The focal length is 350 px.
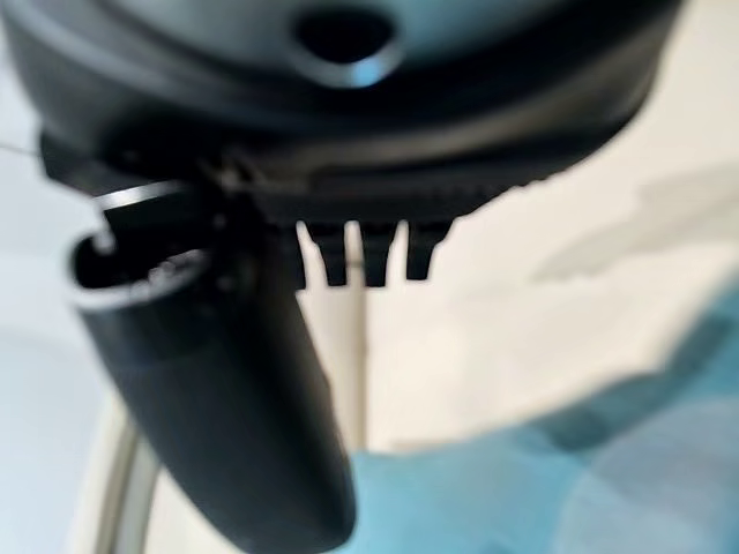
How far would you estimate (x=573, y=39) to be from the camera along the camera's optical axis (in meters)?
0.046

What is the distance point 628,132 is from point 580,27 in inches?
13.90

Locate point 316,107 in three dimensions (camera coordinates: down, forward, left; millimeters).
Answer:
(-25, 48, 7)

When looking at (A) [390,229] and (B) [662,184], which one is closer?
(A) [390,229]

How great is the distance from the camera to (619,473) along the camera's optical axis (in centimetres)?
21.9

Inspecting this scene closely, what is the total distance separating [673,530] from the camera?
7.24 inches

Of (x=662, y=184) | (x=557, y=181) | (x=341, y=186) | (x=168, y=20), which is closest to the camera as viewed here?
(x=168, y=20)

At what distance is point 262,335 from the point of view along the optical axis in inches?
2.54

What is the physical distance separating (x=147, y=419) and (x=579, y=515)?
251 mm

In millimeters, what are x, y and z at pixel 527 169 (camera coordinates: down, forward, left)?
(-21, 60, -27)

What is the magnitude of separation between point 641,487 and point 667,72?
1.055 ft

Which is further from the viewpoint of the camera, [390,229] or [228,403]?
[390,229]

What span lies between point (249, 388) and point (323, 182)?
40mm

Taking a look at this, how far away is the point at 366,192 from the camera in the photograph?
67mm

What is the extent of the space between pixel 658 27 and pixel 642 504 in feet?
0.824

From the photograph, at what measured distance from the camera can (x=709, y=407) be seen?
0.689ft

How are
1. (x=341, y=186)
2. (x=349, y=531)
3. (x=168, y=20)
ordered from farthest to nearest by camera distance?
(x=349, y=531)
(x=341, y=186)
(x=168, y=20)

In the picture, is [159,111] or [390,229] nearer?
[159,111]

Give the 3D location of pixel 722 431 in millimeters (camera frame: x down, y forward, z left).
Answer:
(82, 198, -204)

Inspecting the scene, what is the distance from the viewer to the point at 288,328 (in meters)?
0.071

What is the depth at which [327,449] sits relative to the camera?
83 mm

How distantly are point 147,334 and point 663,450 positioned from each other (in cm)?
28.4

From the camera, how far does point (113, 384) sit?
0.062 m
